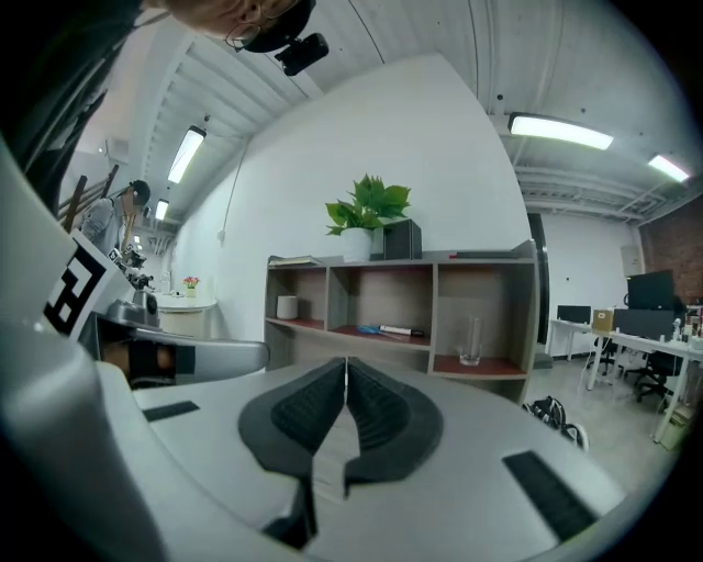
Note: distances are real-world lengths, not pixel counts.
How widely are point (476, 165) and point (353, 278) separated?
24.22 inches

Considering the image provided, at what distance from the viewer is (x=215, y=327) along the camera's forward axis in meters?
1.176

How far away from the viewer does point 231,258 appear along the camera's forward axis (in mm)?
1111

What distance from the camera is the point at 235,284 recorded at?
1.037 metres

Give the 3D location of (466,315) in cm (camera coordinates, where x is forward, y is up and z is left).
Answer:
(42.6, -11.4, -34.3)

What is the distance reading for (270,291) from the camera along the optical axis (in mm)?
643

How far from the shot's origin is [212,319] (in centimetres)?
122.2

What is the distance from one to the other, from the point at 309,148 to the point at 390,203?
774 mm

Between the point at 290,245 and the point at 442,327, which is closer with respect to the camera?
the point at 442,327

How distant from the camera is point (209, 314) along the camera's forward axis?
1.276m

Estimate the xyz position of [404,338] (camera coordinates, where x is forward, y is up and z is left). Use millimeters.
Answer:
(432, -171, -151)

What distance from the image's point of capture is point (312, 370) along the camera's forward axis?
88 mm

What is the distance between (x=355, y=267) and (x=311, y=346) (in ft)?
1.359

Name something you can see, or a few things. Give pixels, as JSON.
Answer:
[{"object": "glass", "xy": [471, 341]}]

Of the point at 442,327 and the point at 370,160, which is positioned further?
the point at 370,160

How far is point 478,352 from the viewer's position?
0.355 m

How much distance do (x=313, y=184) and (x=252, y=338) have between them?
95.1 centimetres

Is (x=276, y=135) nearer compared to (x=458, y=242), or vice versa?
(x=458, y=242)
